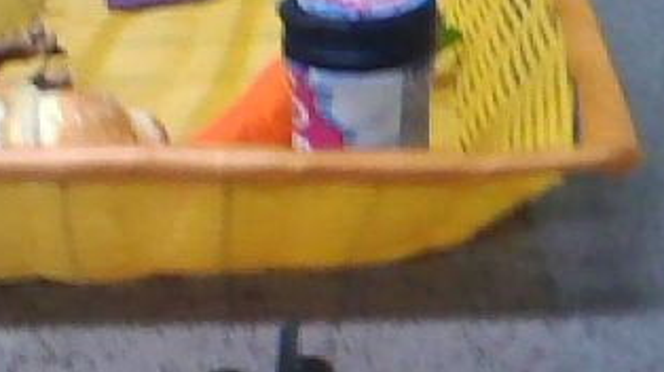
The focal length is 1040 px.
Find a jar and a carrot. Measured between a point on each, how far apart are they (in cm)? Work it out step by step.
Jar: at (358, 28), depth: about 29.9 cm
Carrot: at (254, 117), depth: about 36.2 cm
Gap across the image: about 3.7 cm
Depth gap = 36.2 - 29.9 = 6.3 cm
Total distance = sqrt(gap across the image^2 + depth gap^2) = sqrt(3.7^2 + 6.3^2) = 7.3 cm
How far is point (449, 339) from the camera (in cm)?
29.7
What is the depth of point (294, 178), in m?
0.274
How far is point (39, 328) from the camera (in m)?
0.315
